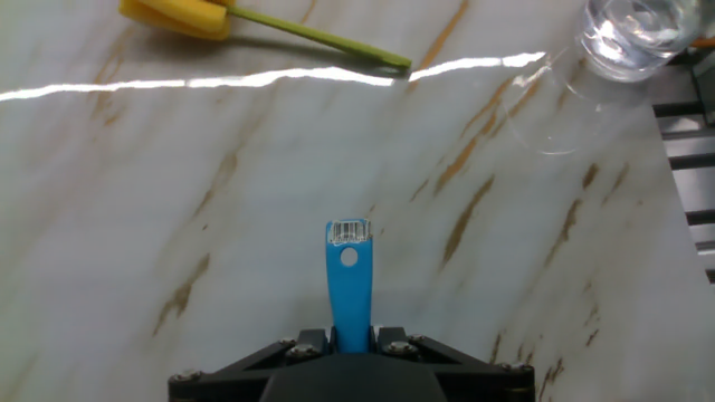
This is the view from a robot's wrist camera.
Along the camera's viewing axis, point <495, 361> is 31 centimetres out.
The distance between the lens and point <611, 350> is 31 centimetres.
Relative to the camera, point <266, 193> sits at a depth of 33 centimetres.
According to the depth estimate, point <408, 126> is 35 centimetres from the camera.
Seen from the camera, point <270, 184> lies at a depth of 33 centimetres.
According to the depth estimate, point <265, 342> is 31 centimetres from the camera.
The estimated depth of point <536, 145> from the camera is 35 centimetres.
